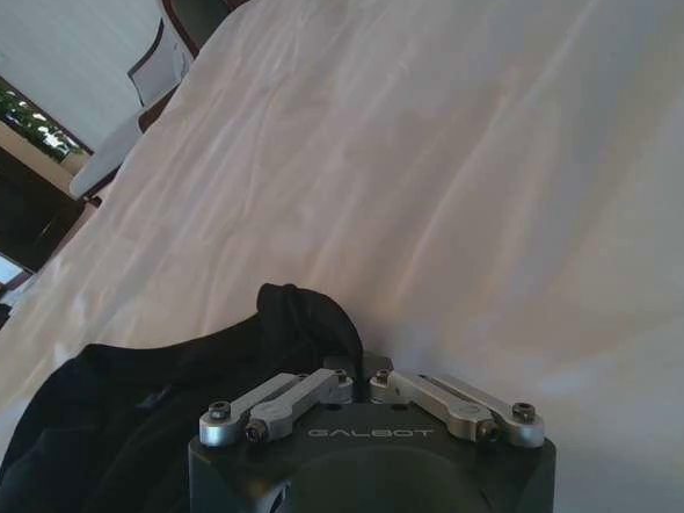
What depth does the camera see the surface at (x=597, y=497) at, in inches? ~5.5 inches.
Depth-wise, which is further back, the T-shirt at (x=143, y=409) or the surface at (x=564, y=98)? The T-shirt at (x=143, y=409).
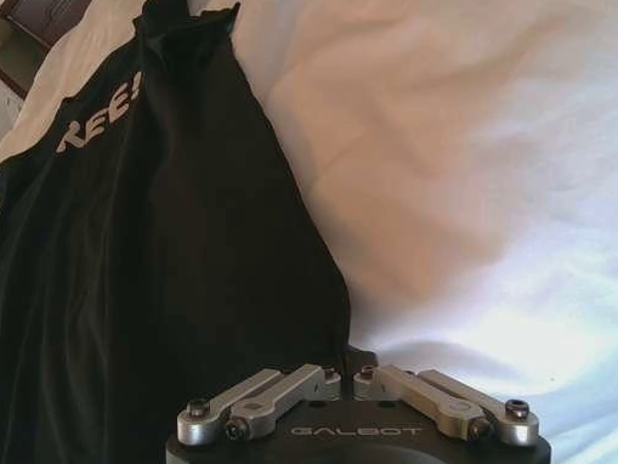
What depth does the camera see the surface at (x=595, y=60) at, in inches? ~7.7 inches.
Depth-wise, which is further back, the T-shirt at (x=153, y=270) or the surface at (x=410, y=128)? The T-shirt at (x=153, y=270).
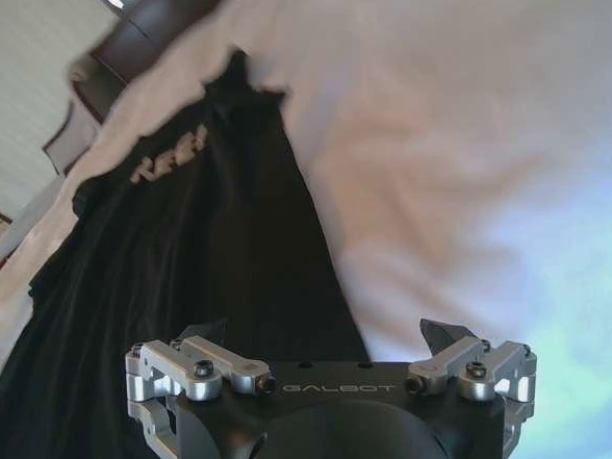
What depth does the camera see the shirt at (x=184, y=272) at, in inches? ~14.1 inches.
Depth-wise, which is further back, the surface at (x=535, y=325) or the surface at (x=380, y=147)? The surface at (x=380, y=147).
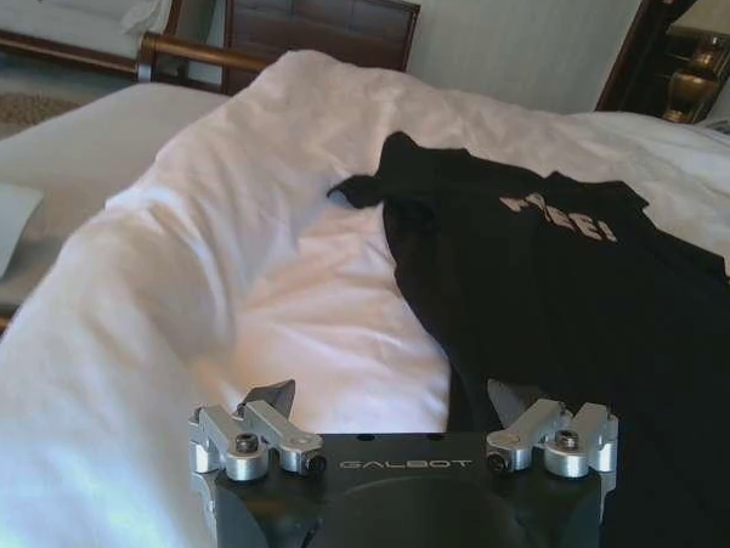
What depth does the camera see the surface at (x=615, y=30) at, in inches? ~135.7 inches.
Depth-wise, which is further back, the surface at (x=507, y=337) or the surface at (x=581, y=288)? The surface at (x=581, y=288).
